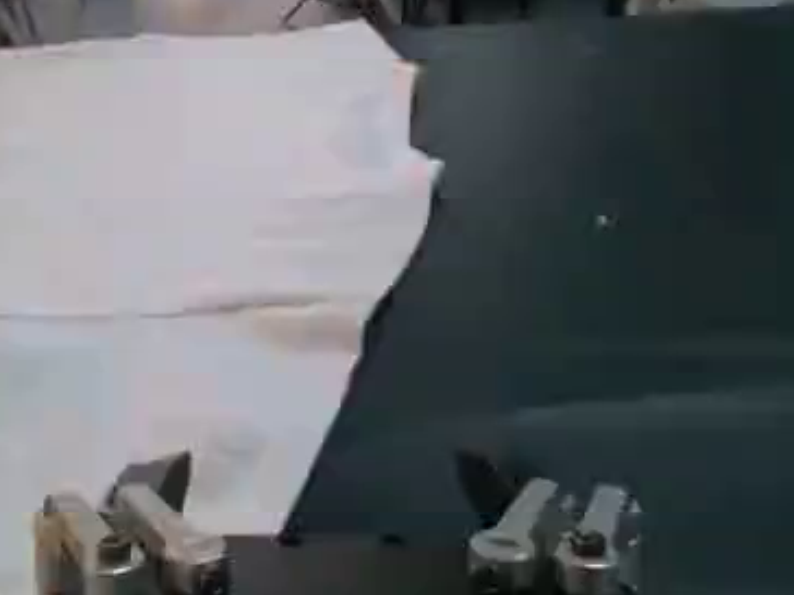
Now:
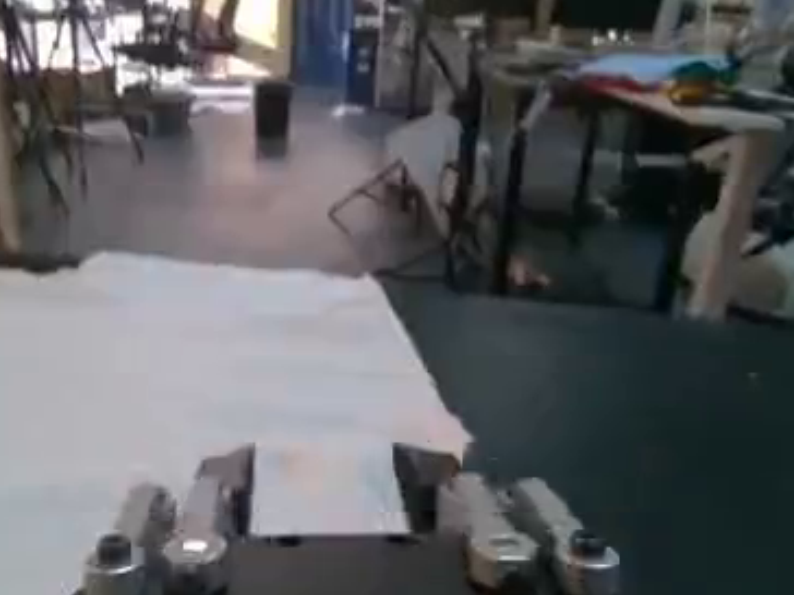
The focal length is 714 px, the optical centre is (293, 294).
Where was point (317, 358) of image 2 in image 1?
[317, 74]
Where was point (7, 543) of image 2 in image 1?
[171, 175]
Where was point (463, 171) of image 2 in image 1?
out of view
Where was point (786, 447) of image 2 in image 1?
[614, 77]
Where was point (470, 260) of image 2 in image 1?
hidden
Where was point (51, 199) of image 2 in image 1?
hidden
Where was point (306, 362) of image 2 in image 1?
[311, 78]
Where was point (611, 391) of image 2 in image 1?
[510, 64]
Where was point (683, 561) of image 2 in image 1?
[541, 131]
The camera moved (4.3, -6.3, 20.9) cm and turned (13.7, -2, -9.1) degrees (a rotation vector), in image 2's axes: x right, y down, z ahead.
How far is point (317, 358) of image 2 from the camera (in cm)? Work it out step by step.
Same point in image 1: (317, 74)
Lens distortion: small
With the camera's turn undone = (317, 74) rotated by (-13.7, 2, 9.1) degrees = (360, 258)
Shift in y = 258 - 358 = -100 px
Pixels from centre = 258 - 294 = -36 px
Depth = (focal length · move down - pixels from centre · move ahead) / shift = (714 · (-6.3) - (-36) · 20.9) / (-100) = (-4498.2 - (-752.4)) / (-100) = -3745.8 / (-100) = 37.5 cm
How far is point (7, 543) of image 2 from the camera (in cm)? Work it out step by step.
Same point in image 1: (171, 175)
Lens distortion: small
With the camera's turn undone = (171, 175) rotated by (-13.7, 2, 9.1) degrees = (205, 331)
Shift in y = 331 - 543 = -212 px
Pixels from centre = 331 - 294 = 37 px
Depth = (focal length · move down - pixels from centre · move ahead) / shift = (714 · (-6.3) - 37 · 20.9) / (-212) = (-4498.2 - 773.3) / (-212) = -5271.5 / (-212) = 24.9 cm
